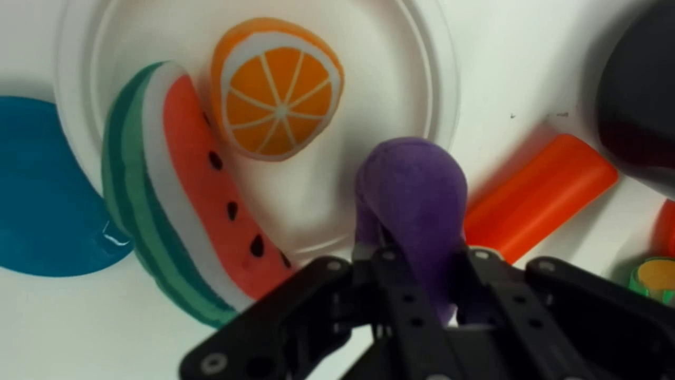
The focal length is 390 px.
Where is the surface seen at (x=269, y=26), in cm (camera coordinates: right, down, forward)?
(-2.6, -6.0, 14.2)

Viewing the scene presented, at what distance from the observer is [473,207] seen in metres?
0.222

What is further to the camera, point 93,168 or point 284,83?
point 93,168

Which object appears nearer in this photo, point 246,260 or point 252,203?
point 246,260

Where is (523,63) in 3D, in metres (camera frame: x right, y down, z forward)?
(0.093, -0.064, 0.194)

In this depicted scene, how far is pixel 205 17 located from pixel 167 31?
1.7 centimetres

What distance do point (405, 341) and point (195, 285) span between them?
8.8 cm

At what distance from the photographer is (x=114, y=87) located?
17.6cm

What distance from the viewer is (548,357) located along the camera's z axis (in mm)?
76

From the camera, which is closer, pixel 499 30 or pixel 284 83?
pixel 284 83

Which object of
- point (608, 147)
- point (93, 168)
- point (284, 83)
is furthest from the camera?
point (608, 147)

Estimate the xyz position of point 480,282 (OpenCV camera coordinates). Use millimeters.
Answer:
(40, 26, 109)

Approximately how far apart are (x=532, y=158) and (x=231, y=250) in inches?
6.69

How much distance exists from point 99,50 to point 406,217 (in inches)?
5.80

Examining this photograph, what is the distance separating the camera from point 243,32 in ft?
0.463

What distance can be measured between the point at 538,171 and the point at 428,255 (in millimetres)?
103

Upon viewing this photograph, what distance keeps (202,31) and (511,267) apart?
0.159m

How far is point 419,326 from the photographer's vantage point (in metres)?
0.088

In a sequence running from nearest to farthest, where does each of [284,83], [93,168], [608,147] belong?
[284,83] < [93,168] < [608,147]

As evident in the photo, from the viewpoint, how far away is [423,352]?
0.077 meters

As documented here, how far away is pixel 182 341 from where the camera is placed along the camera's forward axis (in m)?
0.255

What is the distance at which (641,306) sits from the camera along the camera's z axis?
0.329 ft

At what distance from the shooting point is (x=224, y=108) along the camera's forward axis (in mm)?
146
